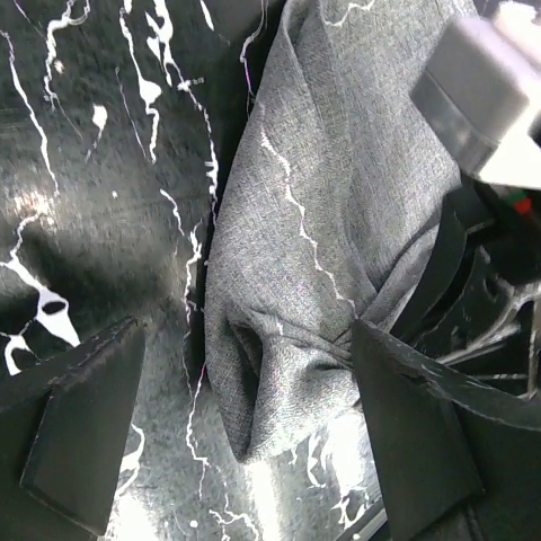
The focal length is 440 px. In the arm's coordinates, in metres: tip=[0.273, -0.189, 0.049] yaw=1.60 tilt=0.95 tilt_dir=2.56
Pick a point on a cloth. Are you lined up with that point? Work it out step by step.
Cloth: pixel (340, 177)
Spot straight below the gripper: (189, 310)
Gap right in the picture ≈ 0.068 m
Gap up in the picture ≈ 0.056 m
Picture right, in the arm's axes = (cos(yaw), sin(yaw)) = (cos(1.60), sin(1.60)) = (-0.029, 1.000)
Picture up, in the arm's axes = (-sin(yaw), cos(yaw)) = (-1.000, -0.029)
Move = gap right * picture right + gap up * picture up = 0.068 * (-0.029, 1.000) + 0.056 * (-1.000, -0.029) = (-0.058, 0.066) m
Goal = tip + move = (0.273, -0.189) + (-0.058, 0.066) = (0.215, -0.123) m
Length of the move = sqrt((-0.058)^2 + 0.066^2) = 0.088 m
Lined up (within 0.02 m)? 0.088 >= 0.02, so no
